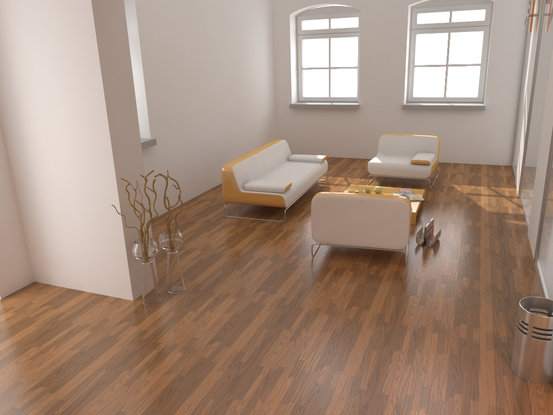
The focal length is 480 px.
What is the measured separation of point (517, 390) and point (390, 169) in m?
4.49

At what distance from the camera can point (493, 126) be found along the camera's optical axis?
800cm

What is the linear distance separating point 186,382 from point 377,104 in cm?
678

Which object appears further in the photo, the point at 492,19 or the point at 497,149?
the point at 497,149

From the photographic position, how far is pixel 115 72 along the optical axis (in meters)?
3.59

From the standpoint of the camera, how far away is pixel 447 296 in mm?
3897

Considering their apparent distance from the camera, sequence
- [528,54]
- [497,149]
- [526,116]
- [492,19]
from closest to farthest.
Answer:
[526,116], [528,54], [492,19], [497,149]

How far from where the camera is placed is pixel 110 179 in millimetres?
3716

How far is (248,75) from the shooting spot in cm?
816

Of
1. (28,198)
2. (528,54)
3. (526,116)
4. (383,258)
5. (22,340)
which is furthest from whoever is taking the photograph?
(528,54)

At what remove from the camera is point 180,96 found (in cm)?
634

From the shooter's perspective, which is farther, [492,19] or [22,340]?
[492,19]

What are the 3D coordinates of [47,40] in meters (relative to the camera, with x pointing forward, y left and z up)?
(3.55, 1.69, 1.24)

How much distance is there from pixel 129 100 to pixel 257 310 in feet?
6.36

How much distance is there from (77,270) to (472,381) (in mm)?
3216

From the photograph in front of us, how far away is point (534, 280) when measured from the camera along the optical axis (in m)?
4.13

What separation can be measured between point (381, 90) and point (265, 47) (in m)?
2.24

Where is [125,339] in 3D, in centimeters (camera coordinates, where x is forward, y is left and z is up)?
(346, 110, -95)

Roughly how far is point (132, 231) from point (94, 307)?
696mm

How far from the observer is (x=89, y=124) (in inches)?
143

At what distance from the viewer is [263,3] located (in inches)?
333

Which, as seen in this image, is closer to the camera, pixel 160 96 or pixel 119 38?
pixel 119 38

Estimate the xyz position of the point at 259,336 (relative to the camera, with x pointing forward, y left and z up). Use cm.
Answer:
(344, 12, -93)
